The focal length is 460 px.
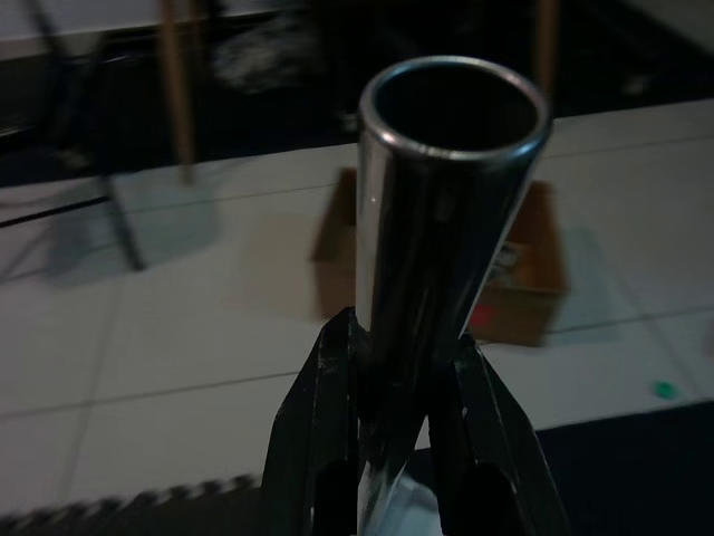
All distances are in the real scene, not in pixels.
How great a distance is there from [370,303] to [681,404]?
88.9cm

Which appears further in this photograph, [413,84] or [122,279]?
[122,279]

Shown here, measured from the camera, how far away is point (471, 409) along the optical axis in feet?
0.231

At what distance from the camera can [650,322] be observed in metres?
0.846

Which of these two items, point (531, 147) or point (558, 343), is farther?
point (558, 343)

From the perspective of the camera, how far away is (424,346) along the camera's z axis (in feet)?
0.224

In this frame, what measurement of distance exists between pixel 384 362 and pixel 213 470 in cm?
73.3

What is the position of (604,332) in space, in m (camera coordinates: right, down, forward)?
(0.452, 0.119, 0.837)

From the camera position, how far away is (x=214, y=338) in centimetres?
86.2

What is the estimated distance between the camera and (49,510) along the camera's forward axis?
2.212 feet

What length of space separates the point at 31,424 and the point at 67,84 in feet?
2.193

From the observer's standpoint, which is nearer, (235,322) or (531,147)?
(531,147)

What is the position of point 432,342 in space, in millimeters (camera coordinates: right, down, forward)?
(11, 11, 68)

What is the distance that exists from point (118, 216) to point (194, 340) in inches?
12.43

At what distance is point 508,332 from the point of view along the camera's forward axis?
806 millimetres

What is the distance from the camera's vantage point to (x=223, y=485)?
2.238 ft

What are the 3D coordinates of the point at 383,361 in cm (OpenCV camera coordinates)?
(0.4, 1.5, 7.3)

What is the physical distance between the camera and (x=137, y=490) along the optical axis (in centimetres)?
68.6

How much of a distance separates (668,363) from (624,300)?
0.138m

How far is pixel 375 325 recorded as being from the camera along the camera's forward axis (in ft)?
0.227

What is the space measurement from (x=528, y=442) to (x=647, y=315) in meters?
0.947
